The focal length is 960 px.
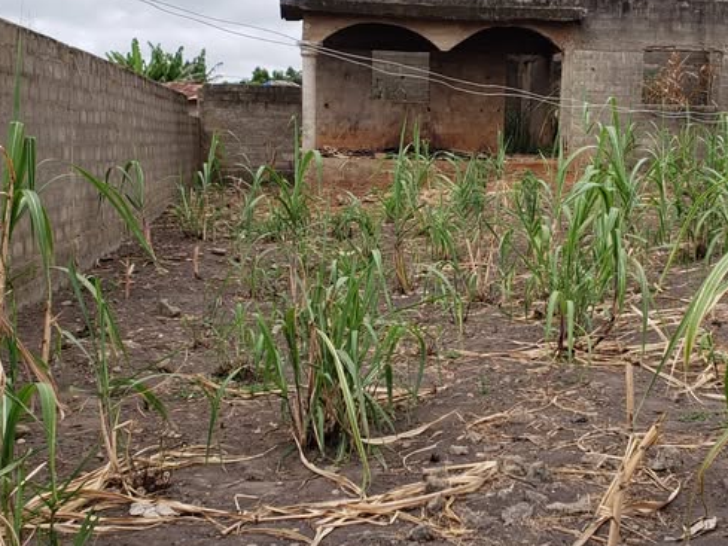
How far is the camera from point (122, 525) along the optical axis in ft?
7.05

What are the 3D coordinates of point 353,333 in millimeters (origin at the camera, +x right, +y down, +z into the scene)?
(-24, 153, 2421)

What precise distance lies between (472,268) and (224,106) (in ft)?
28.6

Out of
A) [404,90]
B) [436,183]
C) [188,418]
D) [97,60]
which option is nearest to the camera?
[188,418]

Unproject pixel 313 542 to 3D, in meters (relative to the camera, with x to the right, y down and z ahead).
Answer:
(-0.10, 0.56, 2.03)

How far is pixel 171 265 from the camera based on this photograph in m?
6.30

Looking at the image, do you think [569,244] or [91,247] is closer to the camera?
[569,244]

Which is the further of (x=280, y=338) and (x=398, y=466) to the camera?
(x=280, y=338)

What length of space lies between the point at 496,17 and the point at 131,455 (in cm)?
871

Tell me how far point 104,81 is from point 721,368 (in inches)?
194

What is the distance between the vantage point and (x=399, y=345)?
3.62 m

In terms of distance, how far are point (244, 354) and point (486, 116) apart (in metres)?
9.65

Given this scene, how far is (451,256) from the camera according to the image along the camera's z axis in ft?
14.1

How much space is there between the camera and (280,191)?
11.6 feet

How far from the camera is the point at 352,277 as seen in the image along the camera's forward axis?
2.51m

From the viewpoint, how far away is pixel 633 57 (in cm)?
1073

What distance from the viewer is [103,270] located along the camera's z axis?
20.4ft

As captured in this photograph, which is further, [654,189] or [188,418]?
[654,189]

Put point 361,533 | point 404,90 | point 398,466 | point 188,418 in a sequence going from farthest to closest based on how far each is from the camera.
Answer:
1. point 404,90
2. point 188,418
3. point 398,466
4. point 361,533

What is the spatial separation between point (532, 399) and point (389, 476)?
705 mm

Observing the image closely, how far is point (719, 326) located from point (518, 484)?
1727 millimetres

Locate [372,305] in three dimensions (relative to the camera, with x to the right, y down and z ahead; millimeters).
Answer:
(28, 95, 2793)

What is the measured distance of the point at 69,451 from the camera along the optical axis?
2746mm
